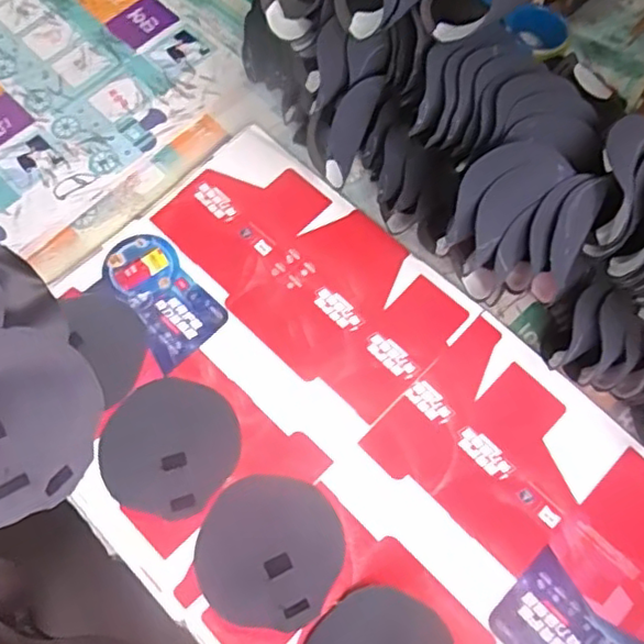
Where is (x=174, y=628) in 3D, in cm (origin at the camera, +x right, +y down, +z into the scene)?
(-30.5, 63.3, 134.7)

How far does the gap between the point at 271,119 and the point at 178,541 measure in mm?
571

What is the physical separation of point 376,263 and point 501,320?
167mm

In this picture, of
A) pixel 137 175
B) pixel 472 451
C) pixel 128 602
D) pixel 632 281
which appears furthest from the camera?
pixel 128 602

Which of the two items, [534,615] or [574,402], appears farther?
[574,402]

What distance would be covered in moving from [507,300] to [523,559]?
29.6cm

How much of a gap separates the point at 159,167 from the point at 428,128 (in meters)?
0.38

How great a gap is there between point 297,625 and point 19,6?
37.78 inches

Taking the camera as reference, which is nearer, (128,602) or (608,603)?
(608,603)

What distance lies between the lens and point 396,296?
788mm

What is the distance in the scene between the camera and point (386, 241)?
81.4 centimetres

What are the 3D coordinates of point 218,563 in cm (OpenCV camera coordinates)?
(-10.6, 24.7, 66.6)

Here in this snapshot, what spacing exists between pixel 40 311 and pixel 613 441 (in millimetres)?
601

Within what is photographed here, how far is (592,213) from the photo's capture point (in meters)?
0.66

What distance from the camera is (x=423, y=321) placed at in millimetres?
774

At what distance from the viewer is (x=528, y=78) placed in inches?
27.21

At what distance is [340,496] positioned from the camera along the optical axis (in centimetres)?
69.6

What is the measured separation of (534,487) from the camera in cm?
70.2

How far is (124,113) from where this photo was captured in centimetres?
91.0

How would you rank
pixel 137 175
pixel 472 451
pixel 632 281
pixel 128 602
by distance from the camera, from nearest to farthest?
pixel 632 281 < pixel 472 451 < pixel 137 175 < pixel 128 602

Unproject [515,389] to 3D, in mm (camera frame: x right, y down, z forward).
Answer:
(220, 77, 739)

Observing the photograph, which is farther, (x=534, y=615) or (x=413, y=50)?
(x=413, y=50)

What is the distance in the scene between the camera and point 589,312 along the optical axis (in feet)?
2.25
